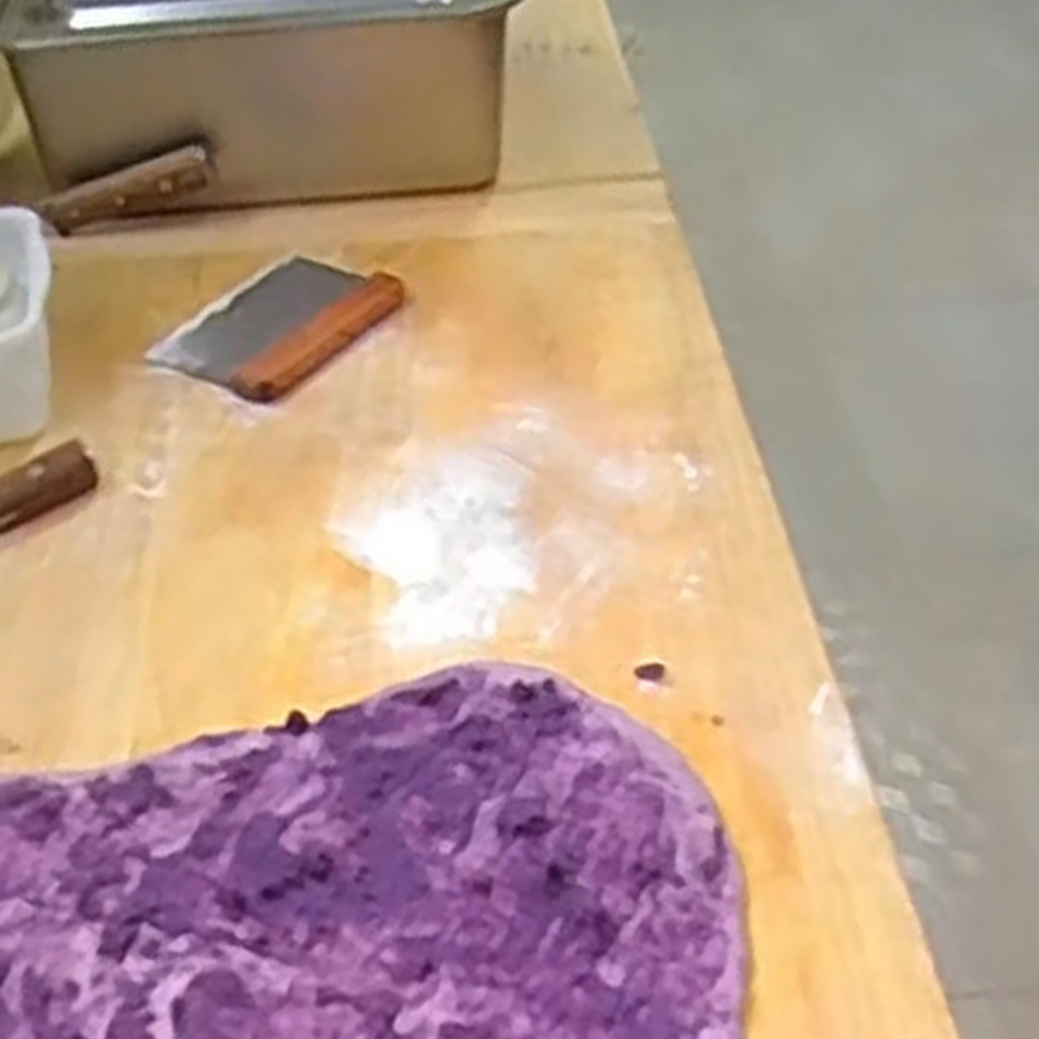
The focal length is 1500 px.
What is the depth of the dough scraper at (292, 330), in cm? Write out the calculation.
Edges: (149, 361), (404, 289)
True size ≈ 17.4 cm
Size in the image = √((404 − 149)² + (361 − 289)²) = 265 px
Depth = focal length × true size ÷ size in the image = 1500 × 17.4 ÷ 265 = 98.5 cm
